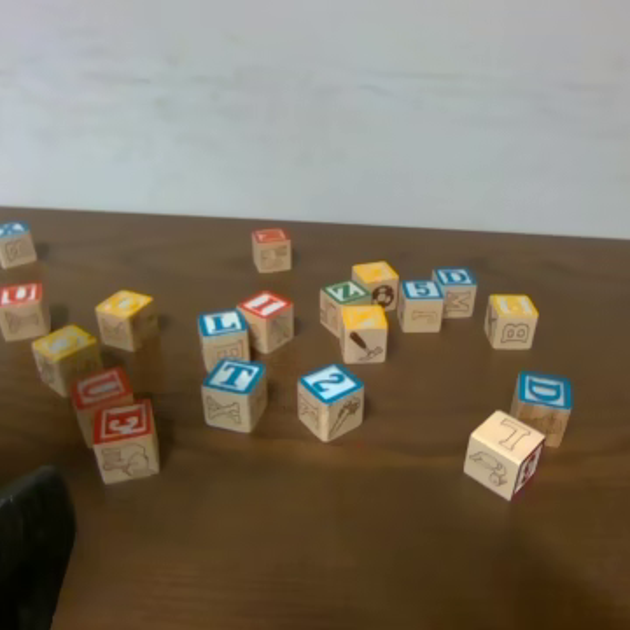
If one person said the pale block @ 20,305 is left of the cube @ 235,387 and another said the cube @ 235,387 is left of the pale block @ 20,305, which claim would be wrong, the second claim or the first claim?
The second claim.
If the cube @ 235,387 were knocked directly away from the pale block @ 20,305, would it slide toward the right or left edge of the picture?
Right.
